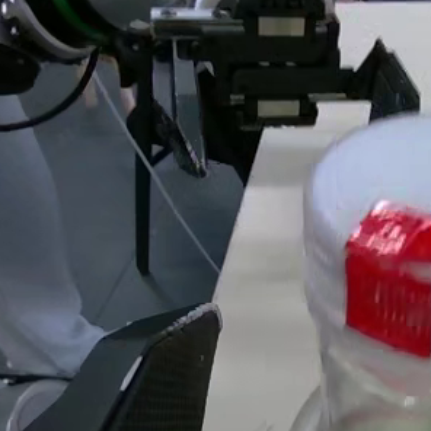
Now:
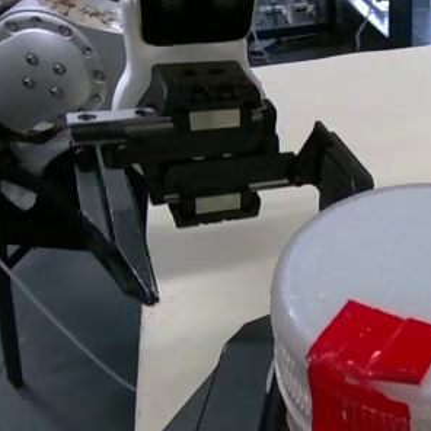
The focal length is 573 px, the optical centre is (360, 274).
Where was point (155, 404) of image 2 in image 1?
[228, 288]
